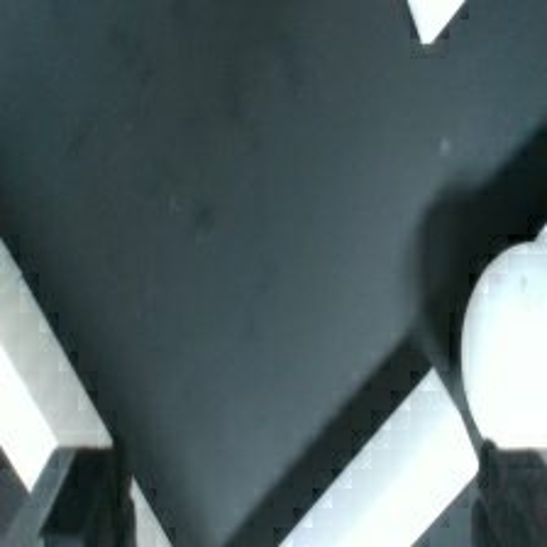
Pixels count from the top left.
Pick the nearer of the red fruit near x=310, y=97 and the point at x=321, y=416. No red fruit in view
Does this frame include the white strip? True or false? True
